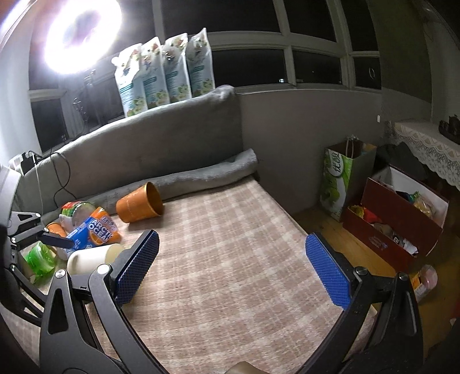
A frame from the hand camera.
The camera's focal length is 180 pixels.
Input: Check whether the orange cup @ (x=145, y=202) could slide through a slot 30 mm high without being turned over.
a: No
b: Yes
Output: a
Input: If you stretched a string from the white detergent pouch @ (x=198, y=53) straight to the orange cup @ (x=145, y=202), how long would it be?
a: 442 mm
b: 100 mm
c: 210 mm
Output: a
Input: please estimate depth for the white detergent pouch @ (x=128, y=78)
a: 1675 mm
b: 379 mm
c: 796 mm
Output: b
